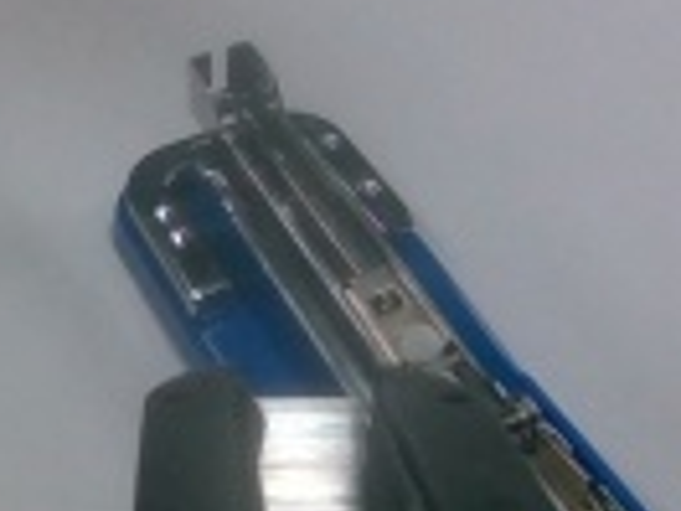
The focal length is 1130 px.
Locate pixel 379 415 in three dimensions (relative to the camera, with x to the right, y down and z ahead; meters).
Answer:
(0.003, 0.014, 0.096)

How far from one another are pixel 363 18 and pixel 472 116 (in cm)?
5.0

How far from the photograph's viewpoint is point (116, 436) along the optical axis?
0.22 m

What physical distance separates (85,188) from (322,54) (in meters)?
0.08

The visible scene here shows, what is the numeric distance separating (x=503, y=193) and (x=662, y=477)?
8.3cm

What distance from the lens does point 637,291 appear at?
0.837ft

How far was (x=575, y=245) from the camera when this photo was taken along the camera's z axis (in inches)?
10.42

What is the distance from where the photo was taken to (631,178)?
0.28 m

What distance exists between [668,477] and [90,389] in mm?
115

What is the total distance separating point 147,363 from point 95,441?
2.2 cm

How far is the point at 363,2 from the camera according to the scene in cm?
32.9

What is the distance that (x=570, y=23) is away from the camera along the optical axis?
325 millimetres

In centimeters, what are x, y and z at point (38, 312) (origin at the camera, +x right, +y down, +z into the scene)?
(-6.6, 1.2, 24.1)

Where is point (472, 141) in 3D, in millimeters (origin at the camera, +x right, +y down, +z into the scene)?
(31, -27, 289)

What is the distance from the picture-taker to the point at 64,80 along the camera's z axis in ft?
0.99

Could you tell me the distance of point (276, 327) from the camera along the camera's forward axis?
22.0 cm

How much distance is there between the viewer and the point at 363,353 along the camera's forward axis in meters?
0.20
